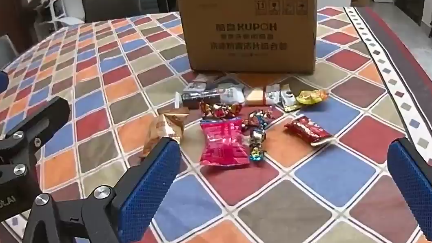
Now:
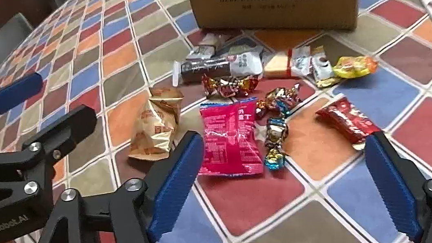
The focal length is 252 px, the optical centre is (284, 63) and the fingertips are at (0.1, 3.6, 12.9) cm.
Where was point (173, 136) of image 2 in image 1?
[180, 141]
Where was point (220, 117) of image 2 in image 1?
[217, 127]
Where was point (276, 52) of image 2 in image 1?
[254, 88]
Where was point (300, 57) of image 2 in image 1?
[272, 91]
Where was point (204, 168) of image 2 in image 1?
[206, 161]
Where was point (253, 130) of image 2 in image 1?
[240, 138]
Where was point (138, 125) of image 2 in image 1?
[152, 133]
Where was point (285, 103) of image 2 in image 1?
[263, 118]
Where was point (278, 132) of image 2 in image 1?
[259, 137]
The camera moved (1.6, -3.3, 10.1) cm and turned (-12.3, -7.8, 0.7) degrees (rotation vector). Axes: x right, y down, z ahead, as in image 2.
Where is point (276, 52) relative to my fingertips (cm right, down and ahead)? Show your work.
Match in image 1: (254, 88)
Lens distortion: small
With the camera's turn undone = (254, 88) rotated by (12.3, 7.8, -0.7) degrees = (289, 34)
Disparity in y = 34 − 52 = -18 px
Pixels from centre = 34 − 63 = -29 px
Depth = (focal length × move down − pixels from centre × move ahead) ÷ disparity = (252 × (-3.3) − (-29) × 10.1) ÷ (-18) = (-831.6 − (-292.9)) ÷ (-18) = -538.7 ÷ (-18) = 29.9 cm
Right of the camera = (x − centre x) × depth ÷ focal length = (276 − 284) × 29.9 ÷ 252 = -0.9 cm
Down from the camera = (y − centre y) × depth ÷ focal length = (52 − 63) × 29.9 ÷ 252 = -1.3 cm
From the fingertips = (right, down, depth) − fingertips = (-0.9, -1.3, 29.9) − (0.1, 3.6, 12.9) = (-1.0, -4.9, 17.0) cm
Would the fingertips close on that exact spot? no
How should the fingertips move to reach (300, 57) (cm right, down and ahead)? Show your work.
Match in image 1: (272, 91)
Lens distortion: small
With the camera's turn undone = (272, 91) rotated by (12.3, 7.8, -0.7) degrees = (307, 37)
Disparity in y = 37 − 57 = -20 px
Pixels from centre = 37 − 63 = -26 px
Depth = (focal length × move down − pixels from centre × move ahead) ÷ disparity = (252 × (-3.3) − (-26) × 10.1) ÷ (-20) = (-831.6 − (-262.6)) ÷ (-20) = -569 ÷ (-20) = 28.4 cm
Right of the camera = (x − centre x) × depth ÷ focal length = (300 − 284) × 28.4 ÷ 252 = 1.8 cm
Down from the camera = (y − centre y) × depth ÷ focal length = (57 − 63) × 28.4 ÷ 252 = -0.7 cm
From the fingertips = (right, down, depth) − fingertips = (1.8, -0.7, 28.4) − (0.1, 3.6, 12.9) = (1.7, -4.3, 15.5) cm
Would the fingertips close on that exact spot? no
